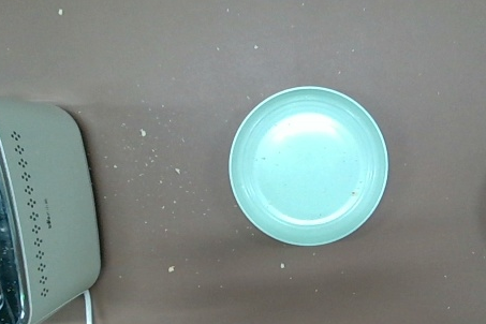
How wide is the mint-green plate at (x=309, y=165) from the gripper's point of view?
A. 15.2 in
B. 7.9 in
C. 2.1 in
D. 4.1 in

B

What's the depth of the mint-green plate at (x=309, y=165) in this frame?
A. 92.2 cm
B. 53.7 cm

B

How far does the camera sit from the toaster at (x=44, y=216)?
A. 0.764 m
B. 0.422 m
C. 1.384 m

B

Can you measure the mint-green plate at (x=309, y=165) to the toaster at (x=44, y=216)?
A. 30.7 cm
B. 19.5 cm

A

